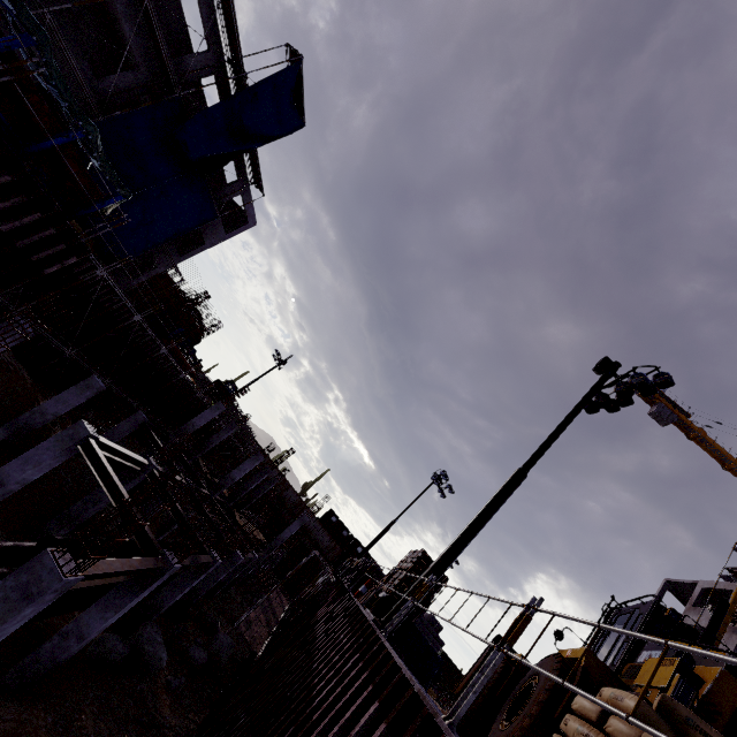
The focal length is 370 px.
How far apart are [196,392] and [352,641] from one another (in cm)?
2944

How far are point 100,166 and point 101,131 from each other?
39.5 feet

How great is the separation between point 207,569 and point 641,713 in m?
15.4

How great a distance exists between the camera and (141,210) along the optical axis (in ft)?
72.7

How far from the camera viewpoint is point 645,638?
2391 mm

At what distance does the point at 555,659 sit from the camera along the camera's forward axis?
5648 mm

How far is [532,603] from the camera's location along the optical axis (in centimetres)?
379

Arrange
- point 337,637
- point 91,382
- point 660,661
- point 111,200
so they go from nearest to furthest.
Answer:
point 660,661
point 337,637
point 111,200
point 91,382

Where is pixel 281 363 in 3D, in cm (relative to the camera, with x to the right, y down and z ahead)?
(-1087, -65, 4606)

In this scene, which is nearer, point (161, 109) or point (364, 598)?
point (364, 598)

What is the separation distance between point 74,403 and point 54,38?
1593cm

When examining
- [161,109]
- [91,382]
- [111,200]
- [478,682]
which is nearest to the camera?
[478,682]

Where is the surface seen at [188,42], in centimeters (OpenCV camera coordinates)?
(-1107, -2006, 2264)

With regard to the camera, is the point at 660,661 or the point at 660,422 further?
the point at 660,422

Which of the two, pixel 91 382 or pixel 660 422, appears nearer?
pixel 91 382

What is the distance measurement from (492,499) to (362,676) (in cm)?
672

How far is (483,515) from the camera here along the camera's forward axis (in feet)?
33.0

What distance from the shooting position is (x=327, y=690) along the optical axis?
17.2 ft

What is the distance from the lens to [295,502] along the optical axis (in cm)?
5528

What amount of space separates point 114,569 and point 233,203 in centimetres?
3160

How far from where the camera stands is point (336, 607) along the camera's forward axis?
10.7m

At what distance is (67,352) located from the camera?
20031 mm

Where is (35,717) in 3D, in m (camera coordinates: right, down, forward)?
(-7.44, 7.80, 8.23)
